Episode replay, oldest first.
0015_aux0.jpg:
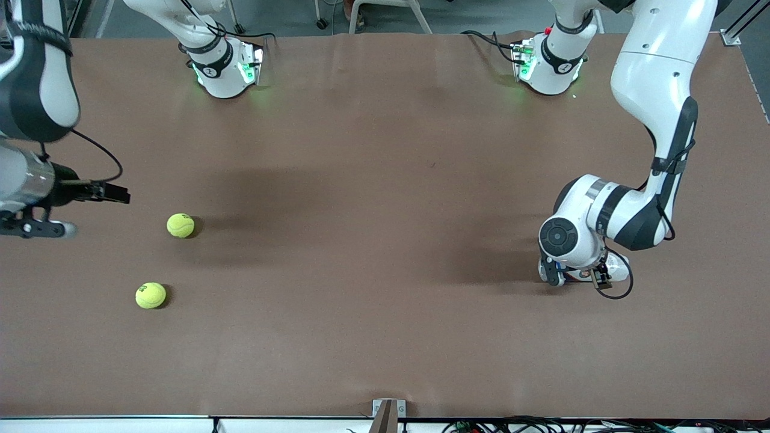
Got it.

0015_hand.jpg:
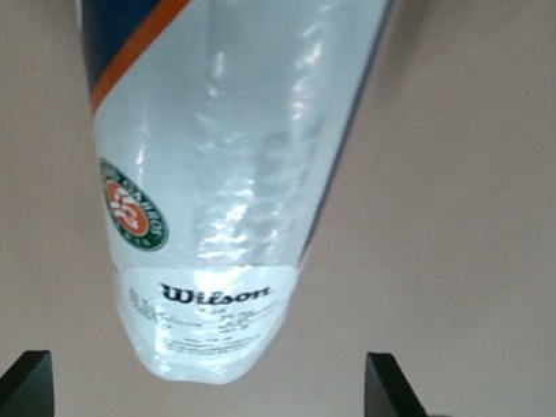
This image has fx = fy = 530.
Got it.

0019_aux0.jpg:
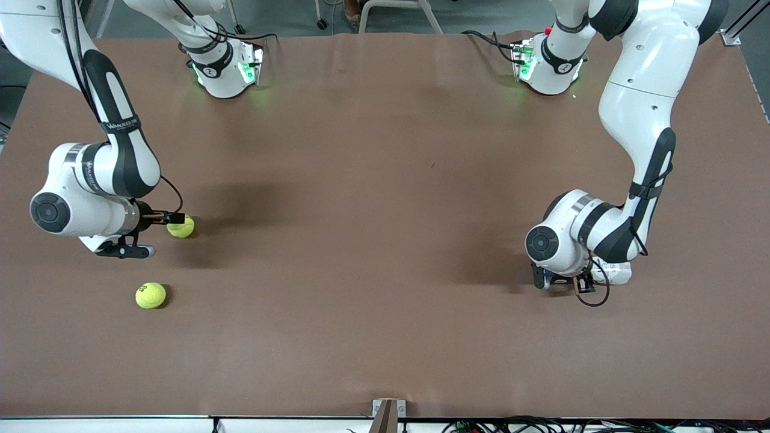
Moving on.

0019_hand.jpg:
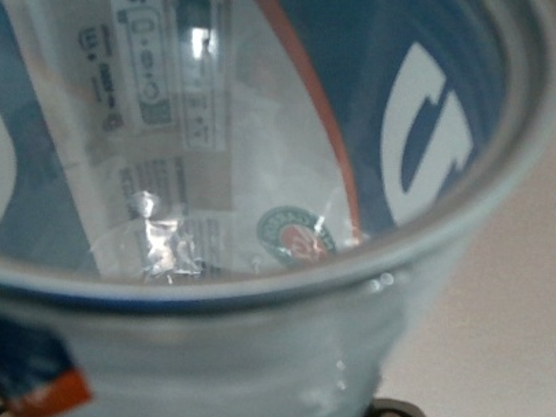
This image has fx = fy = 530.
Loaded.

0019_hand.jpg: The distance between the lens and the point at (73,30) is 11.5 cm.
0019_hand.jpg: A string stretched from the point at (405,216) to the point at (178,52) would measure 7.1 cm.
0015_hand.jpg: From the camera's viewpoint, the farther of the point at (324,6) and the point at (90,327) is the point at (90,327).
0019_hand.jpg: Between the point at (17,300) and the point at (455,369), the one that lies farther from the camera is the point at (455,369).
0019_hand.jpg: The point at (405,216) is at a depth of 14.0 cm.
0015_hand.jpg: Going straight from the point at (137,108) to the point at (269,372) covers 31.2 cm.
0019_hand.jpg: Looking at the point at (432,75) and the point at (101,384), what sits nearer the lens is the point at (101,384).
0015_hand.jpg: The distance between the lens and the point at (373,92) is 19.6 cm.
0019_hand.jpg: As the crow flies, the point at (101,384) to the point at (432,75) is 9.5 cm.
